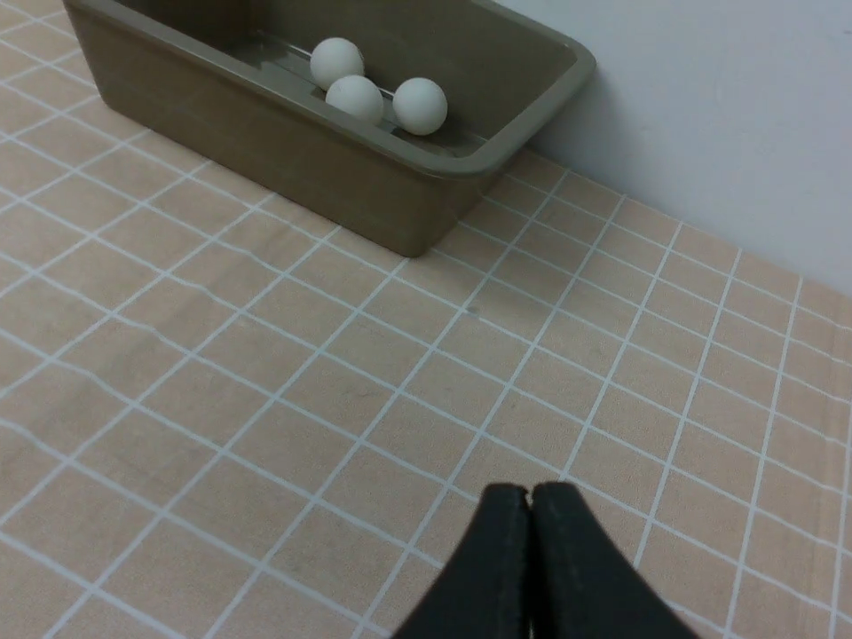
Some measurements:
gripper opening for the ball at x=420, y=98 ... 0.038 m
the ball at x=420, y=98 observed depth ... 0.570 m
